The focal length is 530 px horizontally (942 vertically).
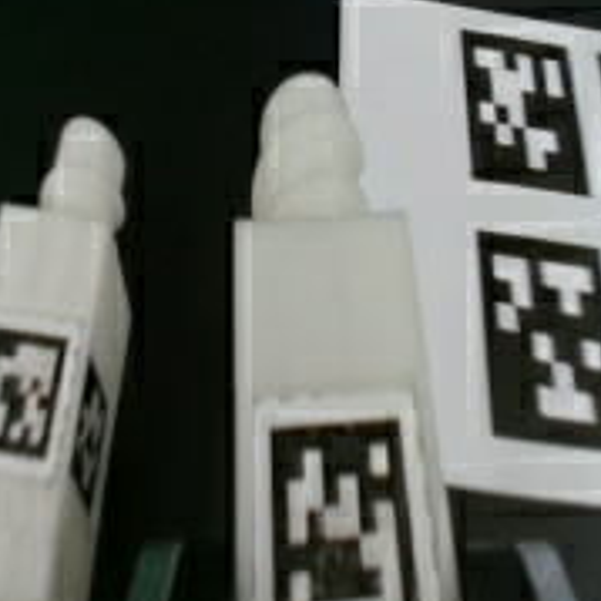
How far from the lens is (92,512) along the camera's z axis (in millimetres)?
151

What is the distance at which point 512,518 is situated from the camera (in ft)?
0.539

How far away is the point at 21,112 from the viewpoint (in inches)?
7.89

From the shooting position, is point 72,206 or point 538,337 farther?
point 538,337

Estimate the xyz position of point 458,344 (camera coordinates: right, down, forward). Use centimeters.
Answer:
(5.4, 0.8, 18.2)

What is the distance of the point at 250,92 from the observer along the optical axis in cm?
21.1

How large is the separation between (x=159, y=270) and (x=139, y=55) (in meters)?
0.060

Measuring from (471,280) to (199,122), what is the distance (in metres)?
0.107

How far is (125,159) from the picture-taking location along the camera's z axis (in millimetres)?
197

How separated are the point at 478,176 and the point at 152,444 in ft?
0.433

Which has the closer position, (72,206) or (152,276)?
(72,206)

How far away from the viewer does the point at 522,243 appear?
196 mm

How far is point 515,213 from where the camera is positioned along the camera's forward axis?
0.200 m

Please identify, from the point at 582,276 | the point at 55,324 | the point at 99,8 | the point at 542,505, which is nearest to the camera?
the point at 55,324

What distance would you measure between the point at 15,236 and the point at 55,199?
0.54 inches

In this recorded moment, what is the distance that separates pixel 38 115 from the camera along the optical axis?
0.658ft

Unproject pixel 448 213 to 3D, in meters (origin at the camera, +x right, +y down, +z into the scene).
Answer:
(0.056, -0.018, 0.198)

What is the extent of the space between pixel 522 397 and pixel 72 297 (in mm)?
141

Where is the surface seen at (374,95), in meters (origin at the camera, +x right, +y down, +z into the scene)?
(0.030, -0.047, 0.214)

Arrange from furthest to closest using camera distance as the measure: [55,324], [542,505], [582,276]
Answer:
[582,276] → [542,505] → [55,324]

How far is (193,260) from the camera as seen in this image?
0.186 metres

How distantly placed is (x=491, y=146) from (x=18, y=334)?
0.556 feet

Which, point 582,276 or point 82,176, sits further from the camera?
point 582,276
